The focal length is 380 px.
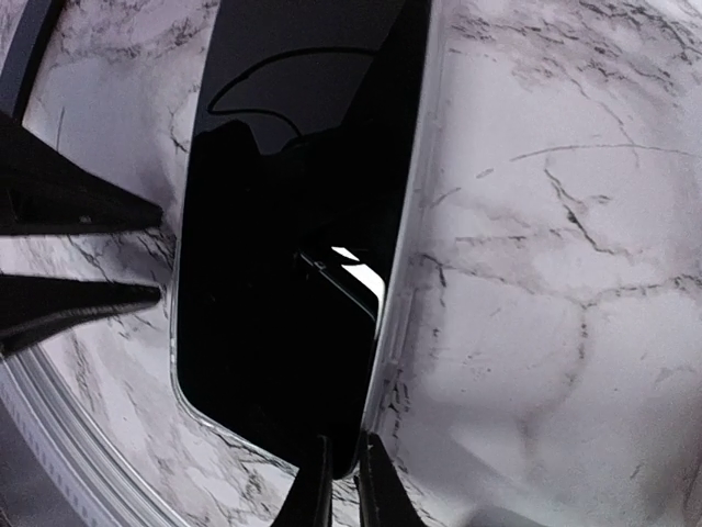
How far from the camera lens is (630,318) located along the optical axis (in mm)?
80

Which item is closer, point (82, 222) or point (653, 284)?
point (653, 284)

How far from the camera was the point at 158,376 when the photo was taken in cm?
13.7

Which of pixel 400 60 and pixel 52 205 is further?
pixel 52 205

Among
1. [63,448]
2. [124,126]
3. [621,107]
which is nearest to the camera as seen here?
[621,107]

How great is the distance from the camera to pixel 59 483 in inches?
7.83

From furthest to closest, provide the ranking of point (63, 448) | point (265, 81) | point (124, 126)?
point (63, 448), point (124, 126), point (265, 81)

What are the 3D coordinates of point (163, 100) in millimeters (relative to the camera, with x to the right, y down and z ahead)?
(-70, -63, 128)

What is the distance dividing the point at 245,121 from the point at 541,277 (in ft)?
0.311

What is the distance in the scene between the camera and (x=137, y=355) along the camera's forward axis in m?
0.141

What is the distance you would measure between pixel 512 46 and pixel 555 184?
40 mm

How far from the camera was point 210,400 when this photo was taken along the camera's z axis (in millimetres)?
119

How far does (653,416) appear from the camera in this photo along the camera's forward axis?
3.05 inches

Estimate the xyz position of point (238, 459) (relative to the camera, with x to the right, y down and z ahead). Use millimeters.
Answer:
(-39, 75, 126)

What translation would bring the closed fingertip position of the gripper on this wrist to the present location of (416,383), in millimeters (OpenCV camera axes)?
(20, -17, 8)

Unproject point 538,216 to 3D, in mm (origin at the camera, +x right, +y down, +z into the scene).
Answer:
(50, -11, 88)

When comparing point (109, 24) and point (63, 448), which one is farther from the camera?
point (63, 448)

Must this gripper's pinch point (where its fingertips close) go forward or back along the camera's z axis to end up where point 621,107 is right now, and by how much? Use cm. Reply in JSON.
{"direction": "back", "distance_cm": 1.7}

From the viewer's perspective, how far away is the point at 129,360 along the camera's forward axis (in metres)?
0.143

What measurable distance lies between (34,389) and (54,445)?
0.042 meters

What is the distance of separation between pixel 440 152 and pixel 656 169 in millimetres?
62

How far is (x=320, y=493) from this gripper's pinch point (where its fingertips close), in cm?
2.8

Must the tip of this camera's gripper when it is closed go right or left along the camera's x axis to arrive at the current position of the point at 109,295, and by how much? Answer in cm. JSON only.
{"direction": "left", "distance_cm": 7.2}

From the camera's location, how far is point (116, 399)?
0.493 ft

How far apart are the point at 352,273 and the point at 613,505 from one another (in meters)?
0.113

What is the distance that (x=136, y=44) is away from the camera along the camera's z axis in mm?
134

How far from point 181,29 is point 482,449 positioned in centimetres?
18.5
